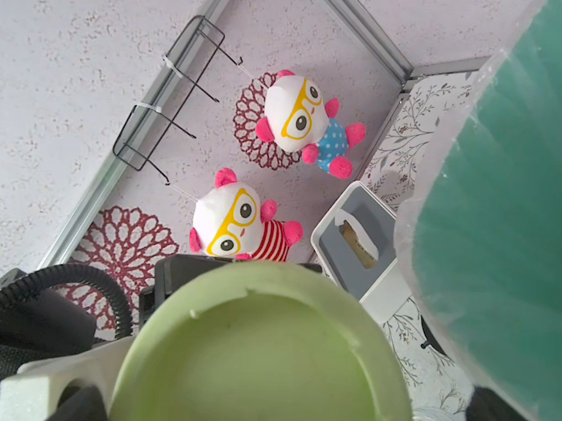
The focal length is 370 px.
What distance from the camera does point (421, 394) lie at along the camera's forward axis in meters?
0.415

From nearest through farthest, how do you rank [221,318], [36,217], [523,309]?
1. [221,318]
2. [523,309]
3. [36,217]

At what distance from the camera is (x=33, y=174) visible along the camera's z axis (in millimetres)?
564

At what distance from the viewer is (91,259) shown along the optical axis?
626 millimetres

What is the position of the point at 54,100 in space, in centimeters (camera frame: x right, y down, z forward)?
(-33.8, -15.3, 55.4)

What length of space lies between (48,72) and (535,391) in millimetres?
647

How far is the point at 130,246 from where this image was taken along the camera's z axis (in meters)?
0.647

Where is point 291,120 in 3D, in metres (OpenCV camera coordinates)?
(0.018, -0.141, 0.613)

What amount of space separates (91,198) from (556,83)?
595 millimetres

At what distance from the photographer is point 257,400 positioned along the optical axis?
0.096 meters

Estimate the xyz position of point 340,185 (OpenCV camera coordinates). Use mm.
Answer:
(125, -51, 779)

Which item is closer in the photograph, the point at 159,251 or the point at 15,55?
the point at 15,55

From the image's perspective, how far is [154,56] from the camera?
593 mm

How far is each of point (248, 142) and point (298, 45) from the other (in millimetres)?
192

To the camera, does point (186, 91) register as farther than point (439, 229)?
Yes

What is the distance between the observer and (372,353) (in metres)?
0.090

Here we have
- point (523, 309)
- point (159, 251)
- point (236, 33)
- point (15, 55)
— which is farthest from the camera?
point (159, 251)

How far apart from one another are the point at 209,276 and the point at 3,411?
0.092 m

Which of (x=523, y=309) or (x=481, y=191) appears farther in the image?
(x=481, y=191)

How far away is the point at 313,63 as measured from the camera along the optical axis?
2.282 feet

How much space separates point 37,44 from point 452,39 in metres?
0.652

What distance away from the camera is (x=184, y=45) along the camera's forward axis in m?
0.585

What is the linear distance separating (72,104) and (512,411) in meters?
0.636
